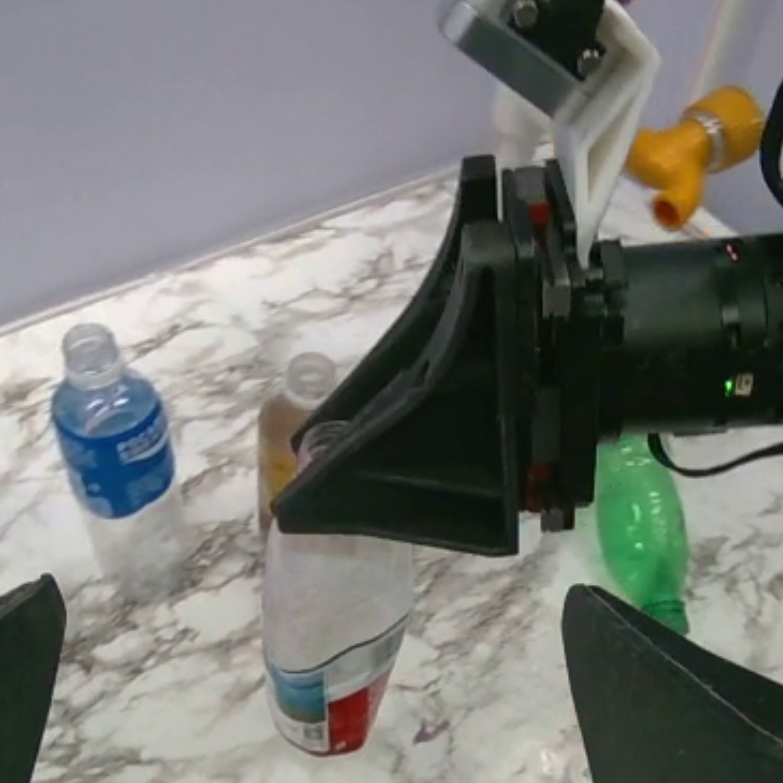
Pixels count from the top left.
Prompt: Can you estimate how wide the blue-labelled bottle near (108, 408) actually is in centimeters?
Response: 5.9 cm.

